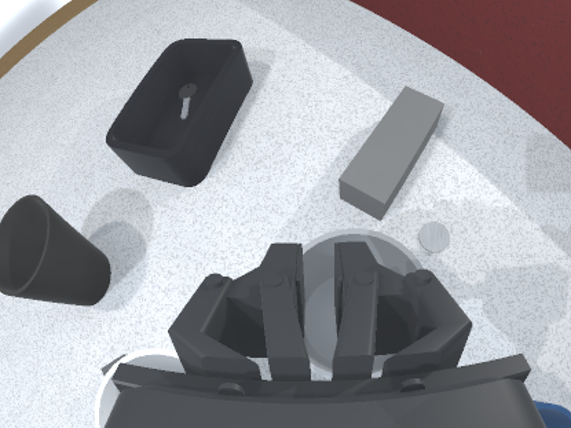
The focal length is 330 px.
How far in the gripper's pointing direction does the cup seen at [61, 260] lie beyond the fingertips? About 6.7 centimetres.
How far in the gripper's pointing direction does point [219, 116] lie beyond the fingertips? About 21.0 centimetres.
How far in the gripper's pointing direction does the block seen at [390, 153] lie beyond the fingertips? About 15.4 centimetres.
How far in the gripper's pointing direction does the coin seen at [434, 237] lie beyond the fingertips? About 12.7 centimetres.
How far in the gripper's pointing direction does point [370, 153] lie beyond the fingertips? About 15.6 centimetres.
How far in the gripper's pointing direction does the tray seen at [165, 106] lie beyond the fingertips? About 26.0 centimetres.
